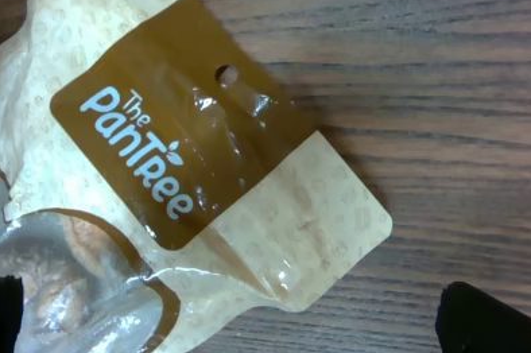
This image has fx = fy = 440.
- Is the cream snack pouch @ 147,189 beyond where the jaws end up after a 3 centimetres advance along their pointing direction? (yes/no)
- yes
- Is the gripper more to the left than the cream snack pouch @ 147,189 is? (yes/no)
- no
